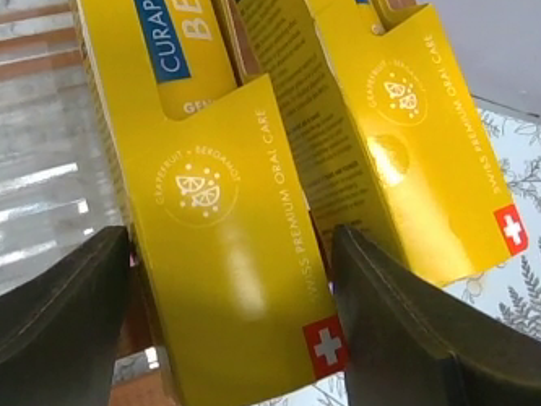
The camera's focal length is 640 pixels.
Check the distance from my fingertips to the yellow toothpaste box at [203, 168]. Use centimeters. Digits only.
Answer:
2.8
